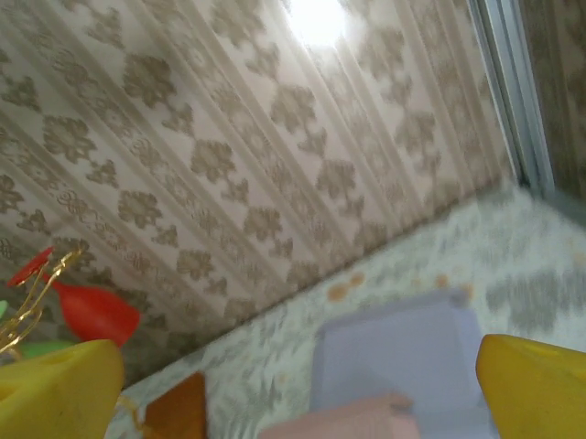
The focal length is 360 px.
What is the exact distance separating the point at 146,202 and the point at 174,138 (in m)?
0.115

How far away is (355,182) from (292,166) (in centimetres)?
10.8

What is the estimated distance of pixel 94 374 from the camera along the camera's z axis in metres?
0.082

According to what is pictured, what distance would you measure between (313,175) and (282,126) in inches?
3.63

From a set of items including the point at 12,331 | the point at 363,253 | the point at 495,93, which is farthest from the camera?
the point at 363,253

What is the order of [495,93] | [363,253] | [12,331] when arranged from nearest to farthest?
1. [12,331]
2. [495,93]
3. [363,253]

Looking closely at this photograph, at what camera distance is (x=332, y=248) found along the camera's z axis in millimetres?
641

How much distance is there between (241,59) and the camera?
18.23 inches

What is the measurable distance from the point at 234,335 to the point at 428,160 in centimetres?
46.6

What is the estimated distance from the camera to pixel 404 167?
0.578m

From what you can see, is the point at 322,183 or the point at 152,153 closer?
the point at 152,153

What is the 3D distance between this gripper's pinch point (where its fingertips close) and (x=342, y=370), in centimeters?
44.8

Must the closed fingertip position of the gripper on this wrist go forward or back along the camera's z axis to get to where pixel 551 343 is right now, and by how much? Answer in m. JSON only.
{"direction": "forward", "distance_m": 0.297}

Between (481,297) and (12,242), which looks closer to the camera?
(481,297)

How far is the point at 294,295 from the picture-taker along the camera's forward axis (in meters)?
0.681

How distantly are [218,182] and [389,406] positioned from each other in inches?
15.00

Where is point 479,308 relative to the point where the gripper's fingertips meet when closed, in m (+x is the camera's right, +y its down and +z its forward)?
(0.238, 0.081, 0.370)

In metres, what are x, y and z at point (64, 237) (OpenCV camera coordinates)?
(-0.365, 0.029, 0.559)

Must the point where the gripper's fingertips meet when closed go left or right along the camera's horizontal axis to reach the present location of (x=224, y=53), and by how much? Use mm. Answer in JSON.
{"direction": "left", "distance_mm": 92}

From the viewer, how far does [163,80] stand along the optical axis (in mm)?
463

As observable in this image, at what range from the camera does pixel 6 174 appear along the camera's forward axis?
496 millimetres

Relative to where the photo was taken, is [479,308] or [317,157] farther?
[317,157]

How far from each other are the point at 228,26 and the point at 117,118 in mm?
192

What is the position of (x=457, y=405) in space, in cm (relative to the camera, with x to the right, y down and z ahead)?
(18.0, 20.8, 39.4)

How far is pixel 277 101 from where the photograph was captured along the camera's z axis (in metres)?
0.498

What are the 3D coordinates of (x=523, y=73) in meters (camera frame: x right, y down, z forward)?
(0.311, -0.199, 0.483)

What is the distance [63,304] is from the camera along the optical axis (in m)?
0.507
